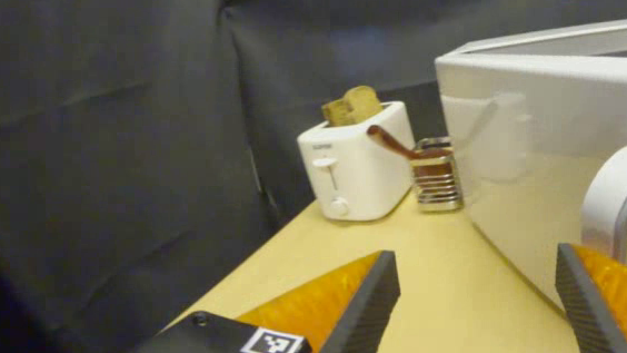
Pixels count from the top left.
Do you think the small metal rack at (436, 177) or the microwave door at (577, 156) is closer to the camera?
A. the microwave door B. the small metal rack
A
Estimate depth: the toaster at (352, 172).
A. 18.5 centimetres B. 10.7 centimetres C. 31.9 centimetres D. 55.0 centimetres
D
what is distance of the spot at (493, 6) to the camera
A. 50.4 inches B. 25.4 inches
B
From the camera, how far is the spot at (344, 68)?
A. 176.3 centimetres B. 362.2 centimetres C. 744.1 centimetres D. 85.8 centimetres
D
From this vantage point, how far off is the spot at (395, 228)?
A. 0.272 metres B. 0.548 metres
B
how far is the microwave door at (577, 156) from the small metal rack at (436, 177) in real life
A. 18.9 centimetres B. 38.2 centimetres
B
